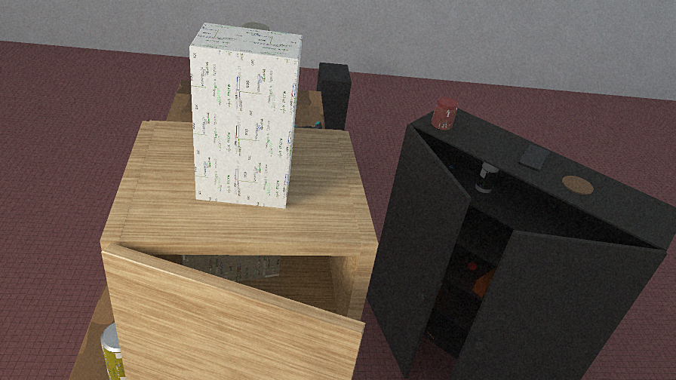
the spot at <207, 67> ↔ the box @ <244, 113> distance:
5 centimeters.
the box @ <244, 113> depth estimate:
50 centimeters.
real distance the spot at <133, 286> to the spot at <127, 213>:
8 centimeters.
d(the spot at <106, 335>, the spot at <514, 191>):
143 centimeters.
more distant: the spot at <436, 344> or the spot at <127, 213>:
The spot at <436, 344>.
depth to the spot at <106, 335>:
85 centimeters.
the spot at <207, 67> distance to camera:
48 centimeters.
deeper object, the spot at <384, 209> vs the spot at <514, 191>:
The spot at <384, 209>.
